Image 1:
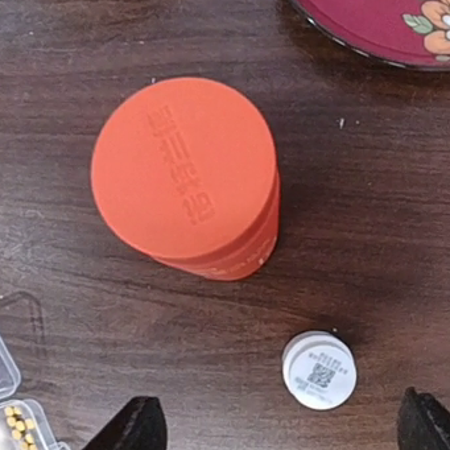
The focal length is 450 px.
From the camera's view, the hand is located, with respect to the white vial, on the left.
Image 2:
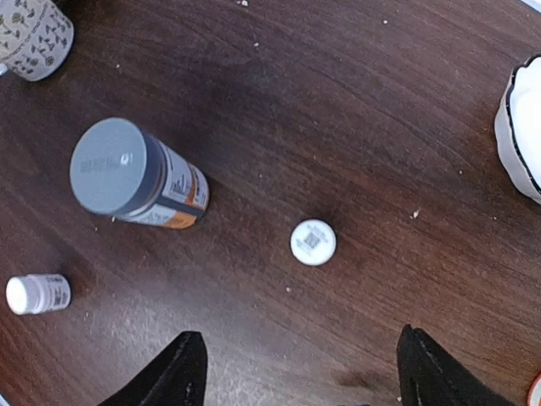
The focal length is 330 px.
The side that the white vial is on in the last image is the left.
